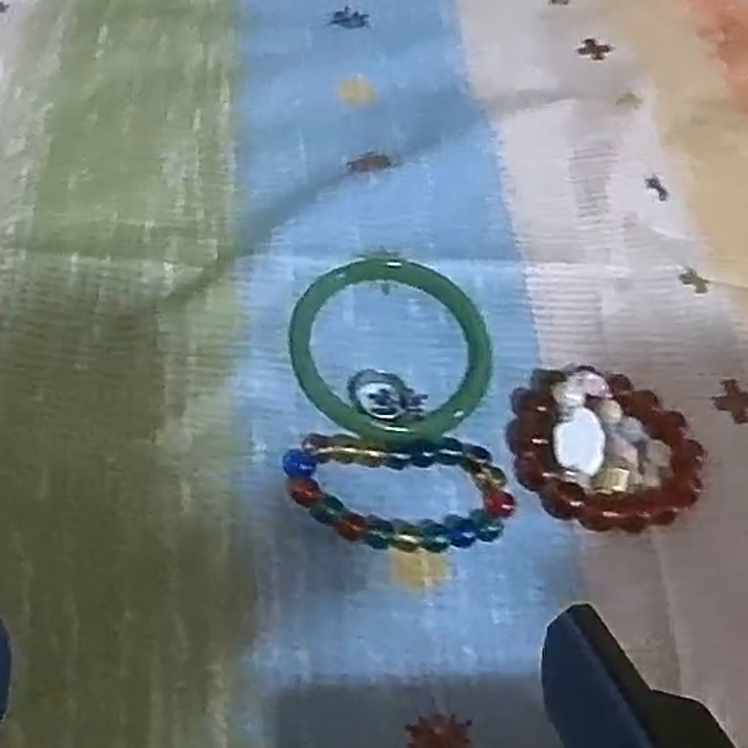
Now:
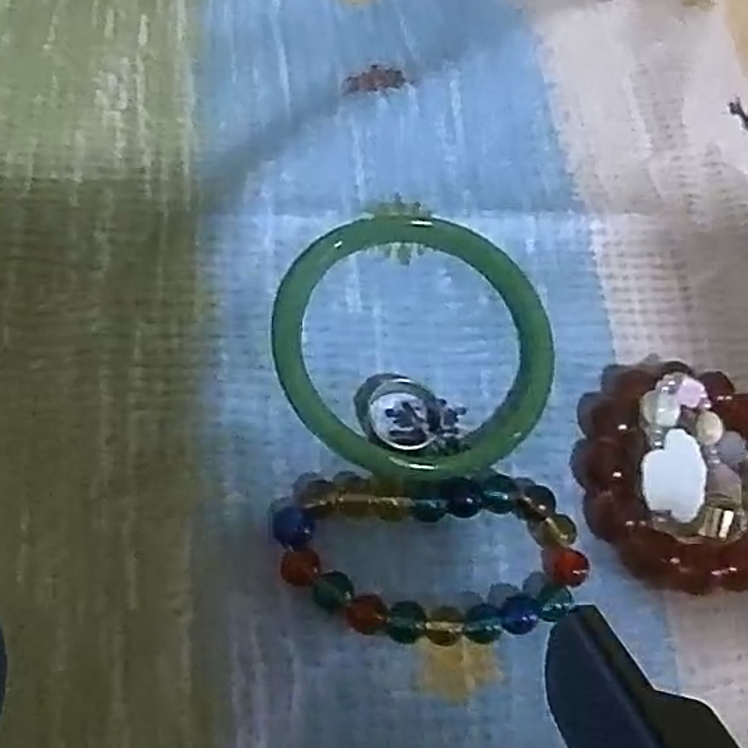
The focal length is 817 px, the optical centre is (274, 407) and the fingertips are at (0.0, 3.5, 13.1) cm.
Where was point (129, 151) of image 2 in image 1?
[187, 208]
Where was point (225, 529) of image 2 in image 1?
[253, 467]
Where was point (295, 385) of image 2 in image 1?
[305, 374]
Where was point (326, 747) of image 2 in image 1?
[322, 618]
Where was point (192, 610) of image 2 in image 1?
[229, 518]
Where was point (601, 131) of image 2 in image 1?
[539, 202]
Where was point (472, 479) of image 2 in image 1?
[430, 441]
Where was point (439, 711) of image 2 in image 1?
[404, 599]
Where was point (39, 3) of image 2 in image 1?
[116, 92]
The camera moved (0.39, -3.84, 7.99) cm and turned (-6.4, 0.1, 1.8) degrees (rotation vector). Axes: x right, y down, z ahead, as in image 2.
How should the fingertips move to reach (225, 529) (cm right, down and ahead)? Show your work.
Same point in image 1: (253, 467)
Lens distortion: small
With the camera's turn undone = (253, 467) rotated by (6.4, -0.1, -1.8) degrees = (252, 376)
Disparity in y = 376 − 529 = -153 px
Pixels from centre = 376 − 407 = -31 px
Depth = (focal length × move down − pixels from centre × move ahead) ÷ disparity = (817 × (-3.84) − (-31) × 7.99) ÷ (-153) = (-3137.28 − (-247.69)) ÷ (-153) = -2889.59 ÷ (-153) = 18.9 cm
Right of the camera = (x − centre x) × depth ÷ focal length = (225 − 274) × 18.9 ÷ 817 = -1.1 cm
Down from the camera = (y − centre y) × depth ÷ focal length = (529 − 407) × 18.9 ÷ 817 = 2.8 cm
From the fingertips = (right, down, depth) − fingertips = (-1.1, 2.8, 18.9) − (0.0, 3.5, 13.1) = (-1.1, -0.7, 5.8) cm
Would the fingertips close on that exact spot? no
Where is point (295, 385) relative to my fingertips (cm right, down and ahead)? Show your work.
Same point in image 1: (305, 374)
Lens distortion: small
With the camera's turn undone = (305, 374) rotated by (6.4, -0.1, -1.8) degrees = (301, 281)
Disparity in y = 281 − 385 = -104 px
Pixels from centre = 281 − 407 = -126 px
Depth = (focal length × move down − pixels from centre × move ahead) ÷ disparity = (817 × (-3.84) − (-126) × 7.99) ÷ (-104) = (-3137.28 − (-1006.74)) ÷ (-104) = -2130.54 ÷ (-104) = 20.5 cm
Right of the camera = (x − centre x) × depth ÷ focal length = (295 − 274) × 20.5 ÷ 817 = 0.5 cm
Down from the camera = (y − centre y) × depth ÷ focal length = (385 − 407) × 20.5 ÷ 817 = -0.6 cm
From the fingertips = (right, down, depth) − fingertips = (0.5, -0.6, 20.5) − (0.0, 3.5, 13.1) = (0.5, -4.1, 7.4) cm
Would the fingertips close on that exact spot? no
